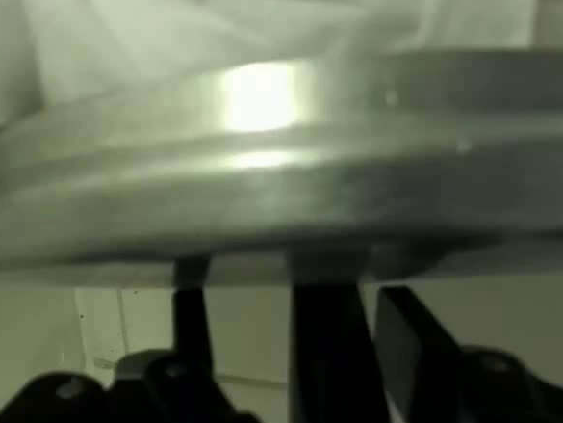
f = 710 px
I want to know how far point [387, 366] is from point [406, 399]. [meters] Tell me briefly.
The 3D distance between point [387, 366] and point [406, 399] comes to 0.014 meters.
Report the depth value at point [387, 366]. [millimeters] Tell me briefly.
The camera is separated from point [387, 366] by 165 millimeters.
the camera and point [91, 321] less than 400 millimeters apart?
yes
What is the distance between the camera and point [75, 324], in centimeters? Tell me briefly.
Looking through the camera, point [75, 324] is about 30.9 centimeters away.
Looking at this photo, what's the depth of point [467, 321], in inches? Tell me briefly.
Point [467, 321] lies at roughly 9.0 inches from the camera.
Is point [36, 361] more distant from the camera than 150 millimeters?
yes
